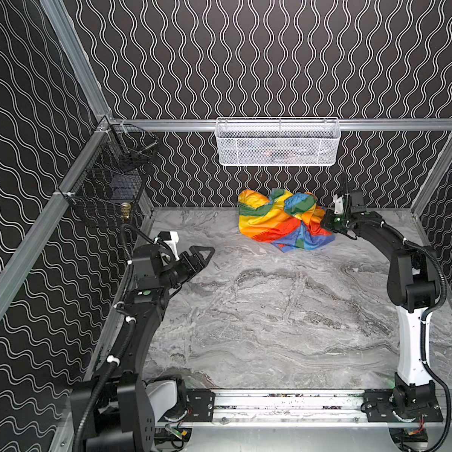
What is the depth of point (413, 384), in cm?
64.9
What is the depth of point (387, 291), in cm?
66.5
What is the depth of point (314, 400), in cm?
77.6
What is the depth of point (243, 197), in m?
1.157
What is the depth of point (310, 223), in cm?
104.4
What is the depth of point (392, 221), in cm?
117.7
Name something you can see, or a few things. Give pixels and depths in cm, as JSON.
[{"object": "white wire mesh basket", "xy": [276, 143], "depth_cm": 61.6}, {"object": "small brass object", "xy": [125, 206], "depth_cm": 82.5}, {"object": "aluminium base rail", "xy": [245, 408], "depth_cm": 76.8}, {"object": "black wire basket", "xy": [104, 192], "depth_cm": 94.5}]
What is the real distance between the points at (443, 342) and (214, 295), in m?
0.744
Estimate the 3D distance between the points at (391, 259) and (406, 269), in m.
0.037
